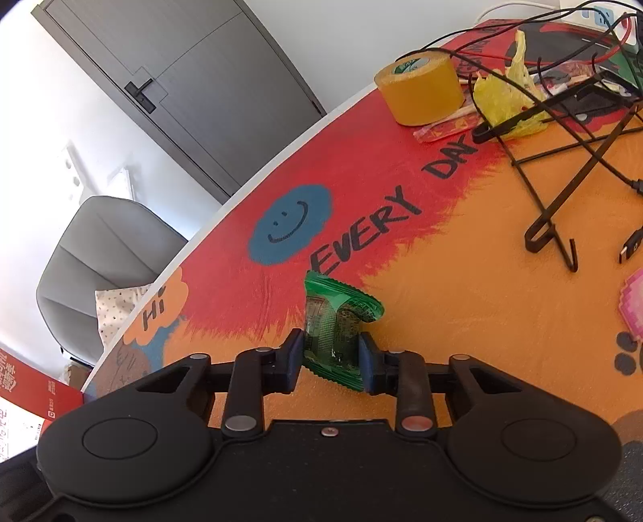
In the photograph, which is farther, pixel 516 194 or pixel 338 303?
pixel 516 194

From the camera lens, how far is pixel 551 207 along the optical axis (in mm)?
137

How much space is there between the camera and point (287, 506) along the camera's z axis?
1.40 inches

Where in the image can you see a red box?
(28, 402)

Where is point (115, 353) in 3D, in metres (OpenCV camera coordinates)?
(-0.321, 0.132, 0.349)

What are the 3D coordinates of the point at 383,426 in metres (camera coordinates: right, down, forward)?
(0.011, 0.034, 0.057)

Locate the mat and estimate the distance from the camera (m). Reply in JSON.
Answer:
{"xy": [461, 301], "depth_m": 0.154}

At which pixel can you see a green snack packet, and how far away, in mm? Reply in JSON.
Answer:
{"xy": [335, 325], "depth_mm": 128}

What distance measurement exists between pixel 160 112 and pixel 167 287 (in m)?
1.461

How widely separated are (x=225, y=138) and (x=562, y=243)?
1.762 m

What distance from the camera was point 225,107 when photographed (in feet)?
4.777

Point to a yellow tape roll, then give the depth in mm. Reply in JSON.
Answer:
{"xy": [420, 90], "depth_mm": 227}

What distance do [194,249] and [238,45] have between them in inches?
60.70

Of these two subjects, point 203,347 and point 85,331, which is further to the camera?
point 85,331

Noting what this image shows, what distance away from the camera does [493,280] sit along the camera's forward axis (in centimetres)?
15.0

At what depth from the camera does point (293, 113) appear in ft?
5.453

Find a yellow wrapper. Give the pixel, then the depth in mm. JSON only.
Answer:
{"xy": [502, 100], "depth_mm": 178}

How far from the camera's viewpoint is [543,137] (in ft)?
0.568

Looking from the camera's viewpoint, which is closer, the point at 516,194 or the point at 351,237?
the point at 516,194

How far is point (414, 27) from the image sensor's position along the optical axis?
58.5 centimetres

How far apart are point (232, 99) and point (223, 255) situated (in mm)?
1531

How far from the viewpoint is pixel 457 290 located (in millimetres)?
159
